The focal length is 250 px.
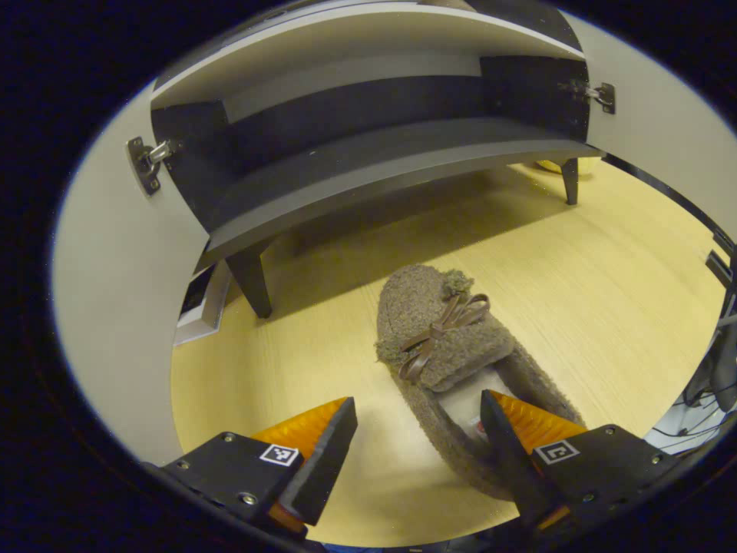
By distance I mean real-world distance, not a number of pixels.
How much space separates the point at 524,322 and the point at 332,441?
16.3 centimetres

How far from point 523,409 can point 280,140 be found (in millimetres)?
453

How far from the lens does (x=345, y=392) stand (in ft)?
0.535

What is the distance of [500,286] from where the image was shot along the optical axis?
0.187 m

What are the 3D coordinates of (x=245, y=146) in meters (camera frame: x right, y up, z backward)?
(-0.205, 0.228, -0.299)

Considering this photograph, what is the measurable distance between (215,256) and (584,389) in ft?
0.967

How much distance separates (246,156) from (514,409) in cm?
46.0

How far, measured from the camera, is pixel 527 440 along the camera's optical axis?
65 millimetres

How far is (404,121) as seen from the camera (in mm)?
324

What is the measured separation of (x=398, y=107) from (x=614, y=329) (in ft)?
1.428

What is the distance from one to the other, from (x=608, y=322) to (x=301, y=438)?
0.237 meters

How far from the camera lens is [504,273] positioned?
0.638 feet

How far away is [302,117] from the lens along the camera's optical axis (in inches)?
11.59

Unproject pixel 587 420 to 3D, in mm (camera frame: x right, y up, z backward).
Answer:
(142, -115, -85)

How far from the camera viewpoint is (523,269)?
19.0cm

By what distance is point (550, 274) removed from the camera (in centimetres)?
17.5

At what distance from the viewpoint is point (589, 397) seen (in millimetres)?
97

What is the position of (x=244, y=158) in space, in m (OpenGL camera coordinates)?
(-0.208, 0.209, -0.313)
